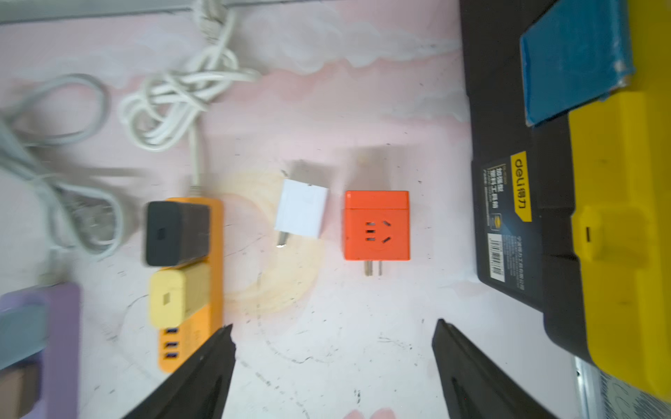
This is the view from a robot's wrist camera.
Estimate how far from the lens the orange cube plug at (377, 225) is.
A. 212 mm
B. 1836 mm
C. 435 mm
D. 894 mm
=> A. 212 mm
Before I do anything, I need to know how wide the orange cube plug at (377, 225) is.
A. 60 mm
B. 106 mm
=> A. 60 mm
i need the depth for the yellow plug at (180, 294)
A. 414 mm
B. 890 mm
C. 193 mm
=> C. 193 mm
Along the viewing direction, how far away is the black plug at (175, 232)?
A. 106 mm
B. 332 mm
C. 187 mm
D. 588 mm
=> C. 187 mm
What's the z-distance of the white plug at (300, 214) from the camera?
A. 243 mm
B. 503 mm
C. 350 mm
=> A. 243 mm
